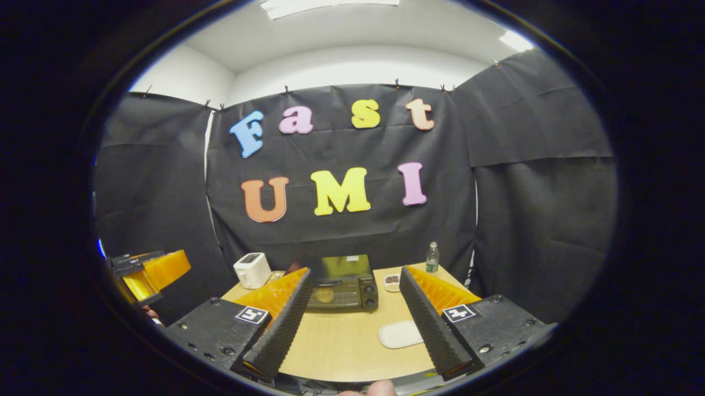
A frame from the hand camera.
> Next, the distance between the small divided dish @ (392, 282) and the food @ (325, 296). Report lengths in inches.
Roughly 14 in.
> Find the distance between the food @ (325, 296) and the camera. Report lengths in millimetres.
Maybe 552 mm.
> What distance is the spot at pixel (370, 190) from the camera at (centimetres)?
About 110 cm.
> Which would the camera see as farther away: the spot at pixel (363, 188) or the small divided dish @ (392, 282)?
I think the spot at pixel (363, 188).
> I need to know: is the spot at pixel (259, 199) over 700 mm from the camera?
Yes.
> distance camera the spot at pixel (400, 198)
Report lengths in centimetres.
Around 110 cm.
